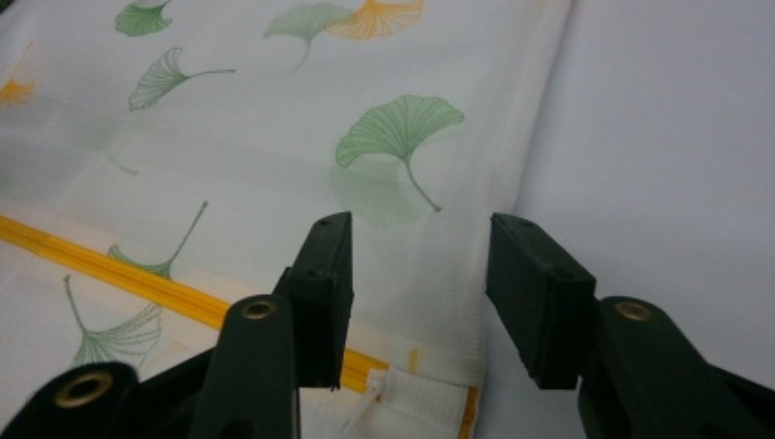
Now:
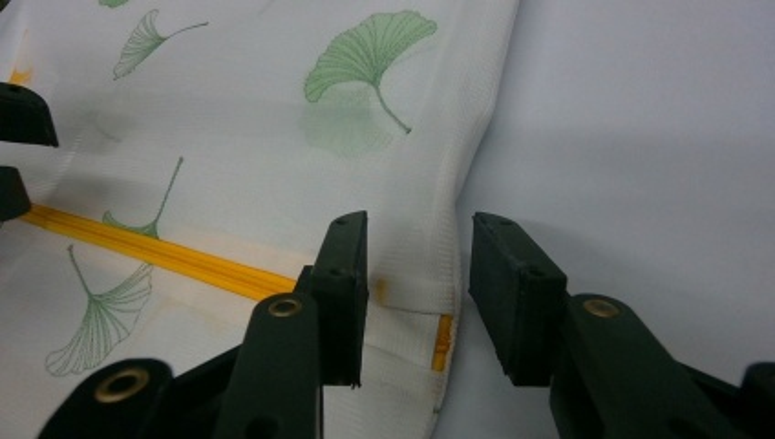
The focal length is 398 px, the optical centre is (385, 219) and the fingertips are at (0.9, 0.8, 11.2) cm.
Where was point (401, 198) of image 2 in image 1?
[431, 271]
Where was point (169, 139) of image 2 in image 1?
[191, 181]
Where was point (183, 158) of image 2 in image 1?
[208, 202]
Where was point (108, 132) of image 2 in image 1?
[122, 164]
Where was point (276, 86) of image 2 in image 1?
[307, 146]
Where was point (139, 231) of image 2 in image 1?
[150, 269]
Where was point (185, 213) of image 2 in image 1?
[204, 257]
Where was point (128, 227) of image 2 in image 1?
[137, 264]
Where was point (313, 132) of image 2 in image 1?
[344, 196]
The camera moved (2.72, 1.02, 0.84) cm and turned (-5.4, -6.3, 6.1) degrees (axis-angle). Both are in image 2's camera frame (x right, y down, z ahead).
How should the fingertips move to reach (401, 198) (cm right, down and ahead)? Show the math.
Match in image 1: (431, 271)
Lens distortion: small
Corrected for the turn = (431, 271) rotated by (5.4, 6.3, -6.1) degrees = (479, 226)
Shift in x = 479 - 401 = 78 px
Pixels from centre = 479 - 385 = 94 px
Depth = (focal length * move right - pixels from centre * move ahead) / shift = (398 * 2.72 - 94 * 0.84) / 78 = (1082.56 - 78.96) / 78 = 1003.6 / 78 = 12.9 cm
Right of the camera = (x - centre x) * depth / focal length = (401 - 385) * 12.9 / 398 = 0.5 cm
Down from the camera = (y - centre y) * depth / focal length = (198 - 219) * 12.9 / 398 = -0.7 cm
From the fingertips = (right, down, depth) - fingertips = (0.5, -0.7, 12.9) - (0.9, 0.8, 11.2) = (-0.4, -1.5, 1.7) cm
Between the fingers? no
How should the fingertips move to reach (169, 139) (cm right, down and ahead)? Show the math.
Match in image 1: (191, 181)
Lens distortion: small
Corrected for the turn = (191, 181) rotated by (5.4, 6.3, -6.1) degrees = (236, 163)
Shift in x = 236 - 169 = 67 px
Pixels from centre = 236 - 385 = -149 px
Depth = (focal length * move right - pixels from centre * move ahead) / shift = (398 * 2.72 - (-149) * 0.84) / 67 = (1082.56 - (-125.16)) / 67 = 1207.72 / 67 = 18.0 cm
Right of the camera = (x - centre x) * depth / focal length = (169 - 385) * 18.0 / 398 = -9.8 cm
Down from the camera = (y - centre y) * depth / focal length = (139 - 219) * 18.0 / 398 = -3.6 cm
From the fingertips = (right, down, depth) - fingertips = (-9.8, -3.6, 18.0) - (0.9, 0.8, 11.2) = (-10.7, -4.4, 6.8) cm
Between the fingers? no
